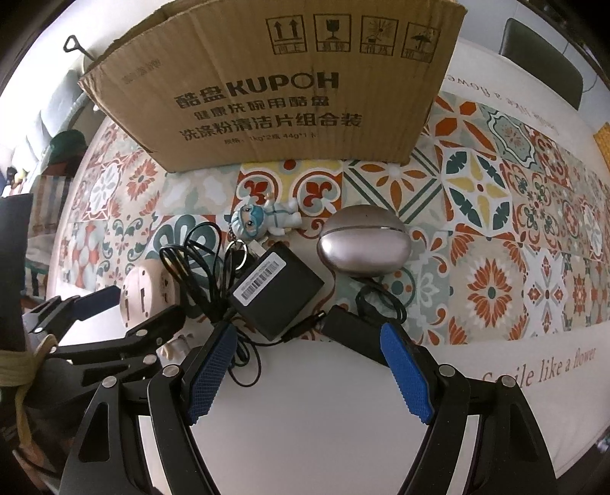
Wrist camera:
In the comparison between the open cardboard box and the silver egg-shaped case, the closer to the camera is the open cardboard box.
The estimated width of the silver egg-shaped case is 6.2 centimetres.
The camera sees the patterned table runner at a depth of 15.4 centimetres.
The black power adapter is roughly 5.2 centimetres across.
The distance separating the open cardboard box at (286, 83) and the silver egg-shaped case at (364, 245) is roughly 11.0 centimetres.
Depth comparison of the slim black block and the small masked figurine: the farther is the small masked figurine.
